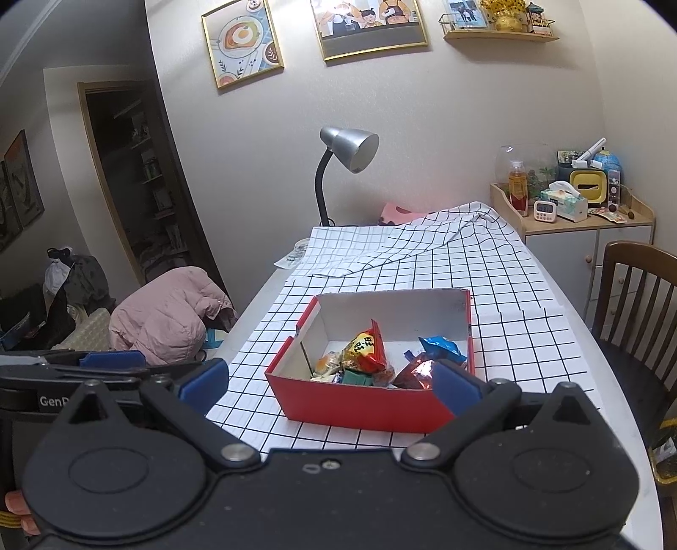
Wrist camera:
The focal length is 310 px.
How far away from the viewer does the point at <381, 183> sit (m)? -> It's roughly 1.156 metres from the lens.
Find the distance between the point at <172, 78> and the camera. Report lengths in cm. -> About 103.9 centimetres.
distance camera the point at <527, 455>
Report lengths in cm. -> Maybe 4.9 centimetres.
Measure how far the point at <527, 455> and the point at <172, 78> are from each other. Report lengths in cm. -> I get 158.4 centimetres.
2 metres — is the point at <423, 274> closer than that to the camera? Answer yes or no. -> yes
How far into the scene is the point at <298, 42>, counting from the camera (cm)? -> Around 92.1 centimetres.
